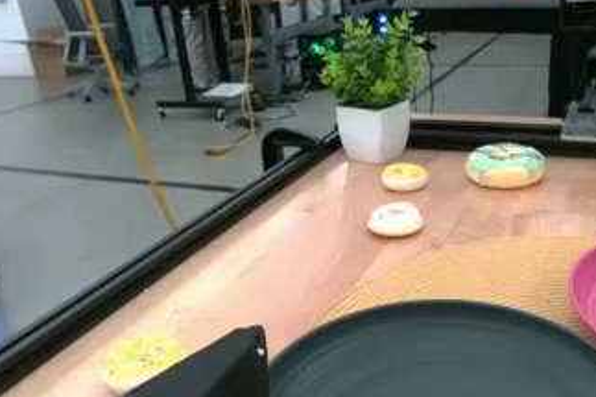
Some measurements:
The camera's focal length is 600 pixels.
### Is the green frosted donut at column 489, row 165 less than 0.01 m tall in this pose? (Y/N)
N

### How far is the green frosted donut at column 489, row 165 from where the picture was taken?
0.631 m

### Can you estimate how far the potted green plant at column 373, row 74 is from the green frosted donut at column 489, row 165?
0.166 m

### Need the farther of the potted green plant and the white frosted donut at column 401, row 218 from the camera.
the potted green plant

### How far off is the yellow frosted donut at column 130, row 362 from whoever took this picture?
0.361 m

